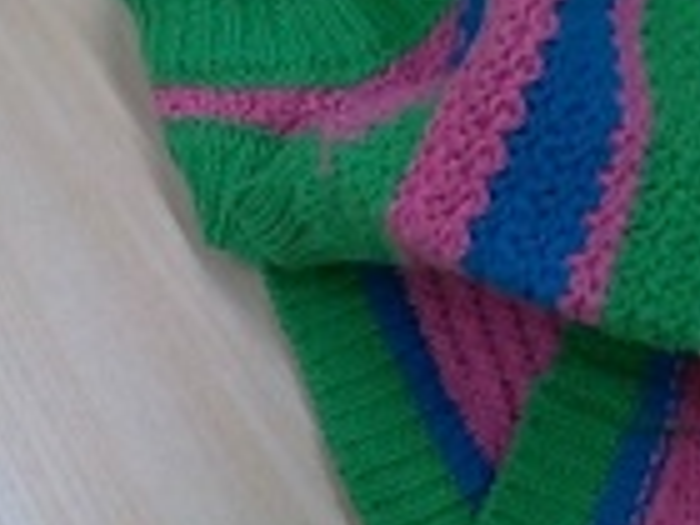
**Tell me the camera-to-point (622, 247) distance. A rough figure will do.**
~15 cm

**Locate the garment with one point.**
(517, 87)

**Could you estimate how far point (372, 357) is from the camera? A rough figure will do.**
~20 cm

